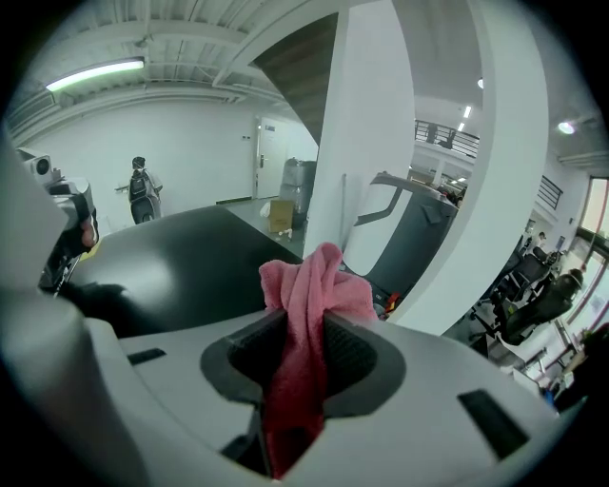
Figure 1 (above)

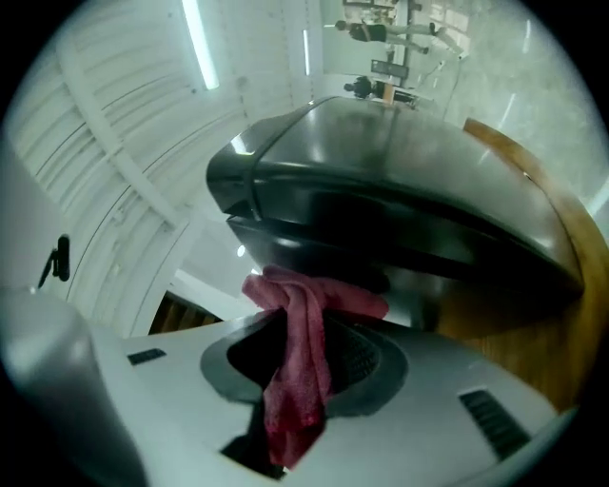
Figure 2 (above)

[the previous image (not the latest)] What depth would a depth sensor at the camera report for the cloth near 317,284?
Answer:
about 0.1 meters
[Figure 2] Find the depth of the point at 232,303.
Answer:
about 1.1 meters
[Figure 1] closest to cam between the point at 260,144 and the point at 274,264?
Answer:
the point at 274,264
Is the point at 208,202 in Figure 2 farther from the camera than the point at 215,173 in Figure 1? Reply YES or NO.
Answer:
NO
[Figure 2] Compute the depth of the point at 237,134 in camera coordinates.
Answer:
about 1.9 meters
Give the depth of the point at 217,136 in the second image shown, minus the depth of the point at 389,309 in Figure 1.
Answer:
0.6 meters
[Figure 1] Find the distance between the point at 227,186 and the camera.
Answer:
about 3.0 meters
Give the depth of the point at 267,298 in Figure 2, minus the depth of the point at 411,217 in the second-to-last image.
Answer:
-0.7 meters
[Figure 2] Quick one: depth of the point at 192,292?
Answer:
about 1.1 meters
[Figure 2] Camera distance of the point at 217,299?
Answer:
about 1.1 meters
